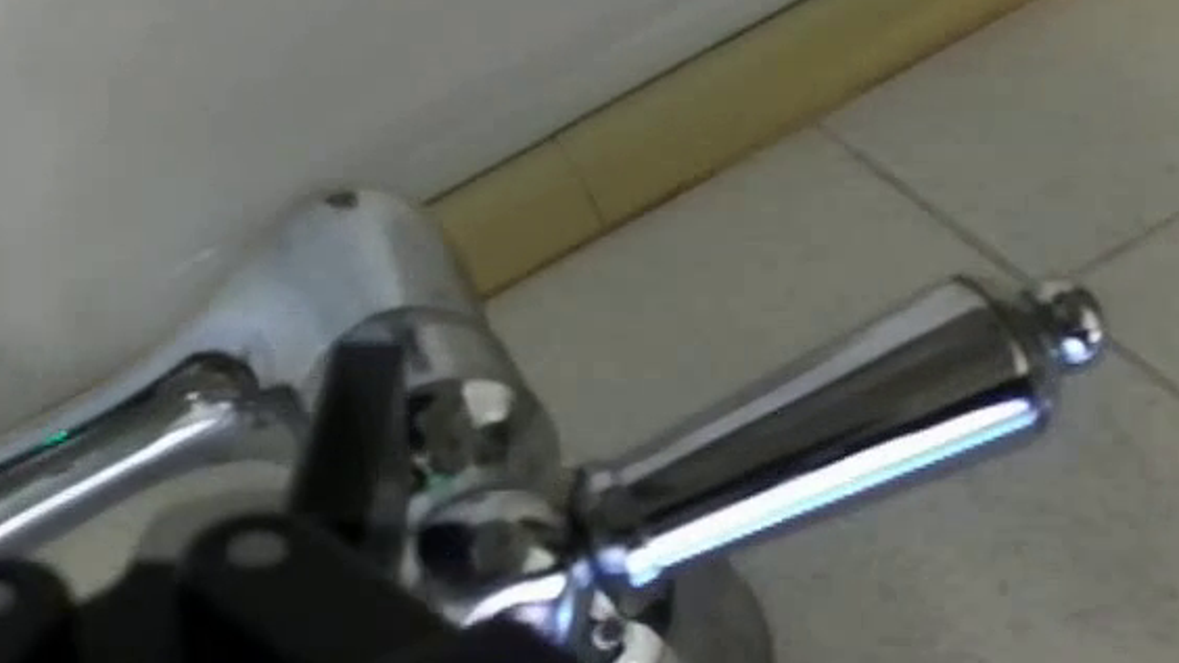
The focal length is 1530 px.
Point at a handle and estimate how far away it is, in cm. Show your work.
Pixel: (922, 392)
Opposite edges: (581, 522), (1101, 314)
Size in pixels = sqrt((1101 - 581)^2 + (522 - 314)^2) = 560 px
Real size: about 6.3 cm
Distance = focal length * real size / size in pixels = 1530 * 6.3 / 560 = 17.2 cm
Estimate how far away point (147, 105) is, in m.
0.414
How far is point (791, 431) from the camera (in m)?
0.169
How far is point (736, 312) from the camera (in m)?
0.329
